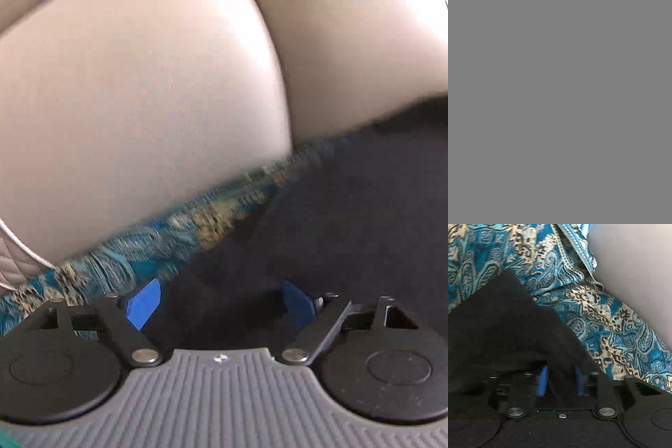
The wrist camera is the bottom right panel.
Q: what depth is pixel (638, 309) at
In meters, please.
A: Around 0.241 meters.
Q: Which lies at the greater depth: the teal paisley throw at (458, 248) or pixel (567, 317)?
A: It would be pixel (567, 317).
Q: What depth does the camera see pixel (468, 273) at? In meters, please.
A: The depth is 0.147 meters.
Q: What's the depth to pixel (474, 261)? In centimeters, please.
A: 14.7 centimeters or so.
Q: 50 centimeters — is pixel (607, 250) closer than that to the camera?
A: Yes
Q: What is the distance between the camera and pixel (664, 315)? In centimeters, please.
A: Its depth is about 21.3 centimeters.
